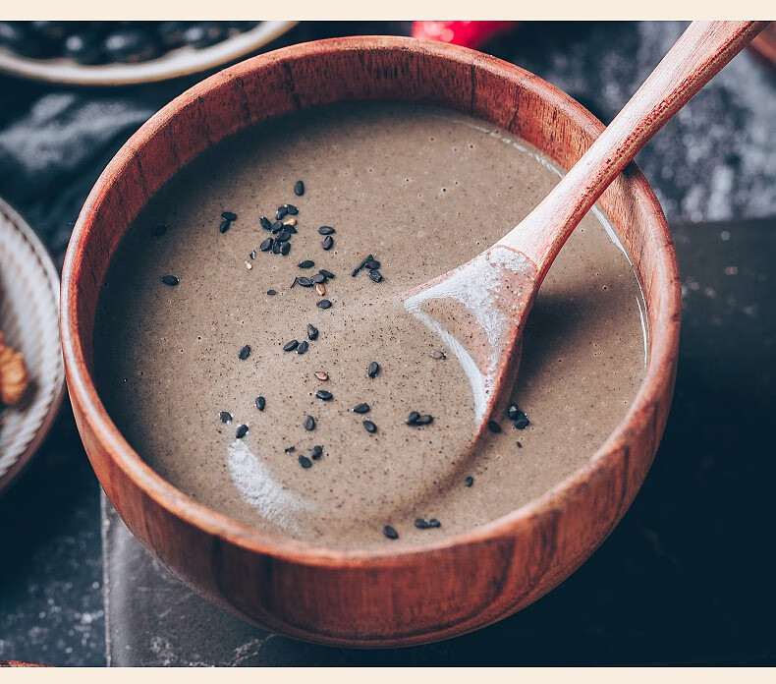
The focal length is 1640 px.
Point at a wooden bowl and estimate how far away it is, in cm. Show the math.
Location: (380, 573)
Edges: (326, 42), (405, 642)
Span in pixels = sqrt((405 - 326)^2 + (642 - 42)^2) = 605 px
True span: about 11.8 cm
Distance = focal length * true span / span in pixels = 1640 * 11.8 / 605 = 32.0 cm
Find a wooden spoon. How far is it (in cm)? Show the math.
Location: (537, 240)
Edges: (455, 352), (723, 22)
Span in pixels = sqrt((723 - 455)^2 + (352 - 22)^2) = 425 px
True span: about 8.9 cm
Distance = focal length * true span / span in pixels = 1640 * 8.9 / 425 = 34.3 cm
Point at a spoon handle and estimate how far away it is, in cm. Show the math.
Location: (630, 134)
Edges: (522, 252), (732, 22)
Span in pixels = sqrt((732 - 522)^2 + (252 - 22)^2) = 311 px
True span: about 6.5 cm
Distance = focal length * true span / span in pixels = 1640 * 6.5 / 311 = 34.3 cm
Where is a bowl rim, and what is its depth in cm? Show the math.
Location: (320, 551)
Edges: (70, 389), (674, 271)
Span in pixels = sqrt((674 - 70)^2 + (389 - 271)^2) = 615 px
True span: about 11.9 cm
Distance = focal length * true span / span in pixels = 1640 * 11.9 / 615 = 31.7 cm
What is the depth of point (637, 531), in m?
0.389
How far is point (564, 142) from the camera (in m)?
0.359
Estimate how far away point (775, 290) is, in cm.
42.1
